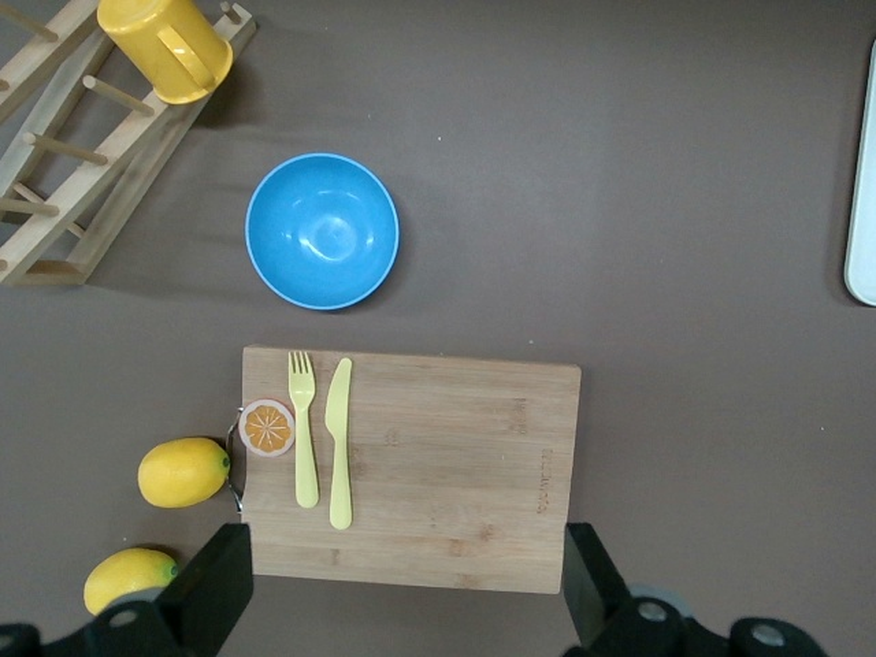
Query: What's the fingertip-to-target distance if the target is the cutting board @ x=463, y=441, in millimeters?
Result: It's 364 millimeters.
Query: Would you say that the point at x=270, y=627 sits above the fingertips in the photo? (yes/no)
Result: No.
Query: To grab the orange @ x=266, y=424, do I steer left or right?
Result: Left, that's it.
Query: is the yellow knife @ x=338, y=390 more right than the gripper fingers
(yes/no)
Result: no
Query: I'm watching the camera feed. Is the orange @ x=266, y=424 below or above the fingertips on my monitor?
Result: In the camera image, the orange @ x=266, y=424 is above the fingertips.
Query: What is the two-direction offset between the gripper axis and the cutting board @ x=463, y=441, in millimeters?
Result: The gripper should go 30 millimeters right and 75 millimeters down.
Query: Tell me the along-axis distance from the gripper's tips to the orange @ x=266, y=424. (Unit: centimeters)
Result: 35.5 centimeters more.
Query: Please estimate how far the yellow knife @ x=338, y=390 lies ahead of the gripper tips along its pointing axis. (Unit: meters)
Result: Around 0.354 meters forward.
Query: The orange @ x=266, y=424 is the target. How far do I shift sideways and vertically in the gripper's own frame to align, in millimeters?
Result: The sideways and vertical offset from the gripper's axis to the orange @ x=266, y=424 is 165 millimeters left and 59 millimeters down.
